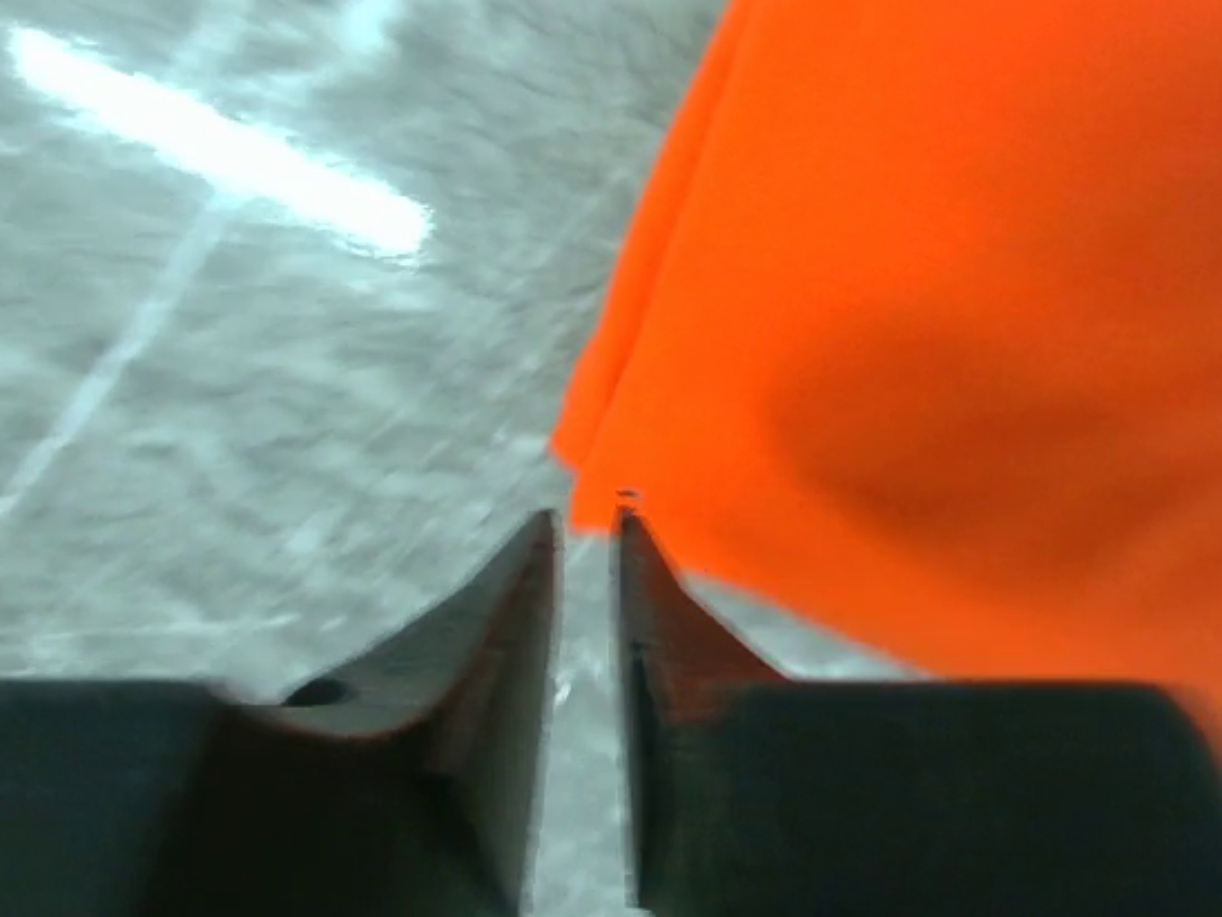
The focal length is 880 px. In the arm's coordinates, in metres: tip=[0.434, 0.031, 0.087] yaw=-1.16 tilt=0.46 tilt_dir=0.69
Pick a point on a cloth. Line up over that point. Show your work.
Cloth: at (942, 373)
Going straight down, the gripper lands at: (624, 410)
Error right in the picture ≈ 0.065 m
Error up in the picture ≈ 0.016 m
Picture right, in the arm's axes = (cos(yaw), sin(yaw)) = (cos(-1.16), sin(-1.16)) = (0.399, -0.917)
Picture up, in the arm's axes = (-sin(yaw), cos(yaw)) = (0.917, 0.399)
Move = error right * picture right + error up * picture up = 0.065 * (0.399, -0.917) + 0.016 * (0.917, 0.399) = (0.041, -0.053) m
New position = tip + move = (0.434, 0.031) + (0.041, -0.053) = (0.475, -0.022) m
Length of the move = sqrt(0.041^2 + (-0.053)^2) = 0.067 m
Already lined up (within 0.02 m)? 0.067 >= 0.02, so no
